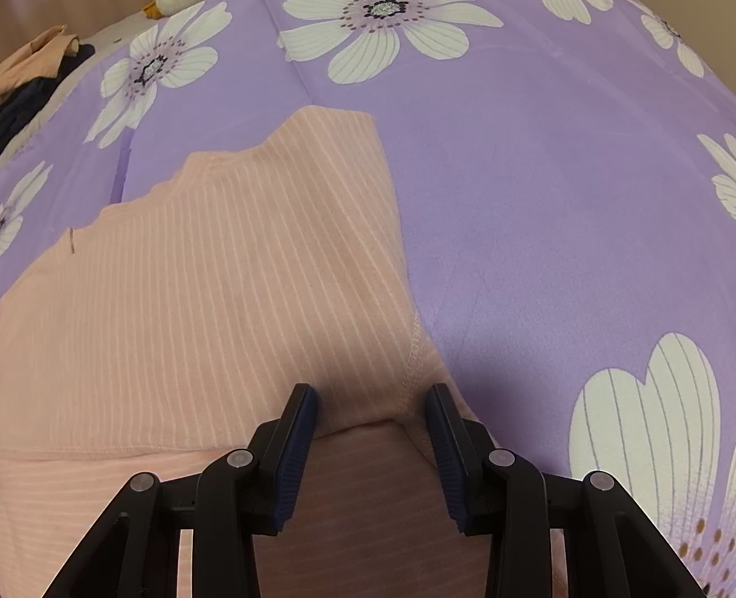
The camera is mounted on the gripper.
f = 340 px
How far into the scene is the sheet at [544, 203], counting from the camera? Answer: Around 0.149 m.
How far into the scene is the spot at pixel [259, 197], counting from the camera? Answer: Around 0.162 m.
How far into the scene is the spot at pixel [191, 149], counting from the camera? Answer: Around 0.216 m.
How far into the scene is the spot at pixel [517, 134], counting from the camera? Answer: Around 0.174 m.
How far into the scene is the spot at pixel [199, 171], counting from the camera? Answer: Around 0.189 m.
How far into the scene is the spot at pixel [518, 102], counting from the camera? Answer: Around 0.188 m.
